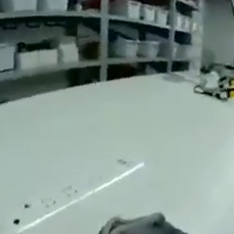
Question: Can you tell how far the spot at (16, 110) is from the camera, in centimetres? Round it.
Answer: Approximately 68 centimetres.

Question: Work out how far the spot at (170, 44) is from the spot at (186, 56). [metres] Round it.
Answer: Approximately 0.87 metres.

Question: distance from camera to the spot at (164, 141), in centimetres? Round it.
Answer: Approximately 51 centimetres.

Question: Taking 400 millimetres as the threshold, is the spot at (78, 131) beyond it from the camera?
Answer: Yes.

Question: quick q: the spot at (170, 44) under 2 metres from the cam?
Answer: No.

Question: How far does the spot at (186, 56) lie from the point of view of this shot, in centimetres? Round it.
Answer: Approximately 404 centimetres.

